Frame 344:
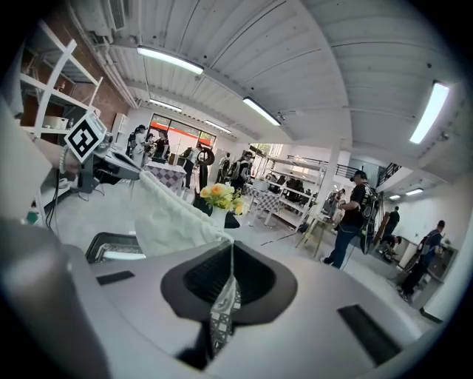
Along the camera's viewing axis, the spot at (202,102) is 3.11 m out.
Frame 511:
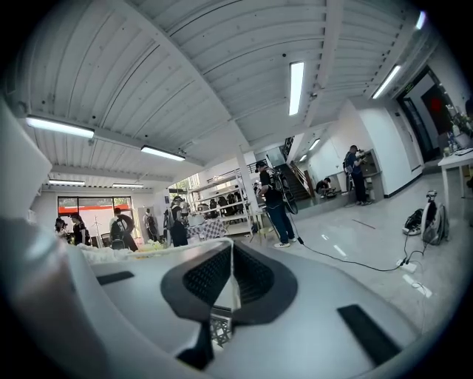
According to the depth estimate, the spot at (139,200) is 4.19 m from the camera.
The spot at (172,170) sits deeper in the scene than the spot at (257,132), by 0.90 m.
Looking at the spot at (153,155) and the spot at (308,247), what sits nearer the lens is the spot at (308,247).
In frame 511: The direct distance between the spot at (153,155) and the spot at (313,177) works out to 6.99 m.
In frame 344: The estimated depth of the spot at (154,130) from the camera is 4.04 m.
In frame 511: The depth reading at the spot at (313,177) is 5.20 m.
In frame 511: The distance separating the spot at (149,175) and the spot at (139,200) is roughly 1.52 m.
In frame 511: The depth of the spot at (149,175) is 3.75 m.
